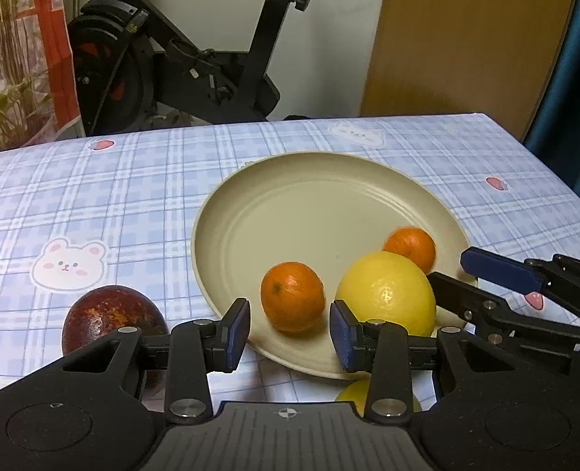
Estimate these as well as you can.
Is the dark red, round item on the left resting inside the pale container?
No, it is outside the container, on the table.
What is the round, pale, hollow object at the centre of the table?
A bowl
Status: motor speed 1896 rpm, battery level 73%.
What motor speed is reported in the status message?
1896 rpm
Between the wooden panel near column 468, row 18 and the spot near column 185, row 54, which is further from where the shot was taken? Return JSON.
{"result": "spot near column 185, row 54"}
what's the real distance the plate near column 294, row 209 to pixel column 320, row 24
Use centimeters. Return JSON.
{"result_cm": 102.8}
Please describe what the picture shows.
A black gripper is positioned over a table with a blue and white checked covering, where a cream bowl holds orange and yellow fruit and further fruit lies beside it.
